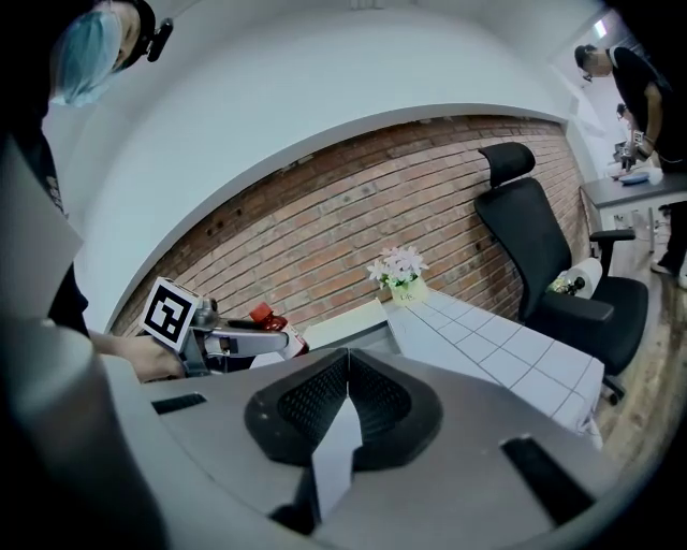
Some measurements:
<question>What is the distance between the camera and the bottle at pixel (x=268, y=319)? (Unit: centimetres) No need to be exact.</question>
<answer>around 22cm</answer>
<question>how far between the bottle at pixel (x=268, y=319) and pixel (x=326, y=148)
(Unit: centimetres) No need to be exact.</question>
<answer>around 71cm</answer>
<question>Find the distance between pixel (x=260, y=284) and the camera. (Unit: centimetres) No need to be exact.</question>
<answer>around 66cm</answer>
<question>As seen in the photo, which lies farther from the camera: pixel (x=479, y=384) or pixel (x=324, y=121)?</question>
<answer>pixel (x=324, y=121)</answer>
<question>Please compute the straight-line distance between pixel (x=488, y=318) and pixel (x=324, y=121). (Unit: centimetres) No need to be exact.</question>
<answer>around 77cm</answer>
<question>What distance is there between pixel (x=363, y=251) and pixel (x=220, y=201)? (Unit: centimetres) No need to be exact.</question>
<answer>around 65cm</answer>
<question>Looking at this photo, what's the depth of pixel (x=220, y=201)? (Unit: centimetres) No need to be exact.</question>
<answer>around 56cm</answer>
<question>How much distance separates the camera from pixel (x=488, y=318)? (Unit: centimetres) No need to be exact.</question>
<answer>around 27cm</answer>
